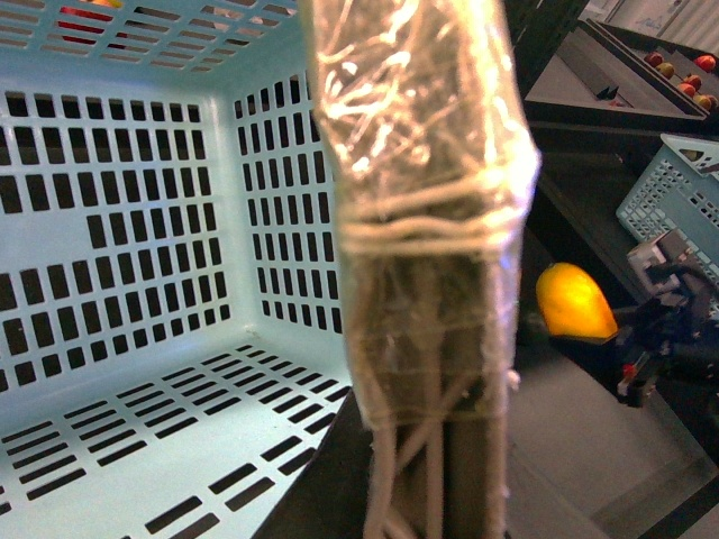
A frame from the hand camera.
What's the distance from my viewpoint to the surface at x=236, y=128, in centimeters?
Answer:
32.6 centimeters
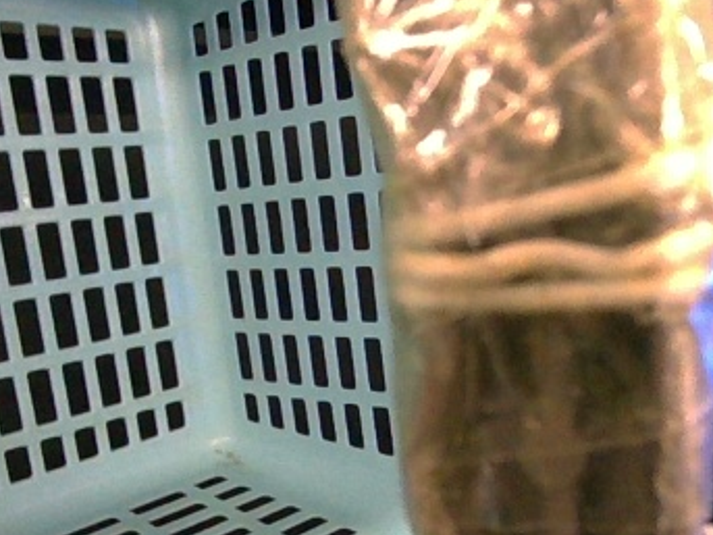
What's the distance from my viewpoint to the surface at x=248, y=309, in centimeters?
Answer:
35.0 centimeters
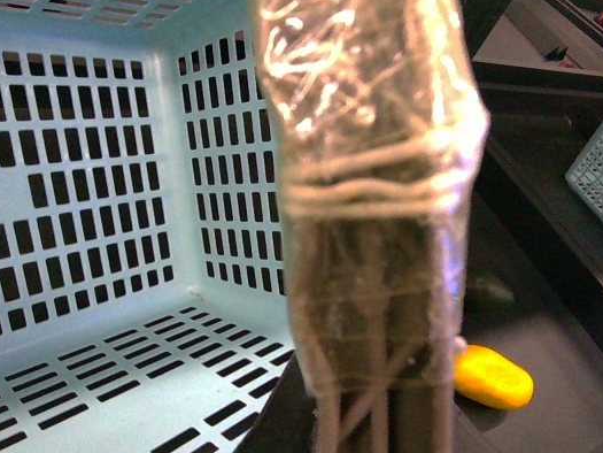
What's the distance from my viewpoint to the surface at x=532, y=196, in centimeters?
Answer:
81.8 centimeters
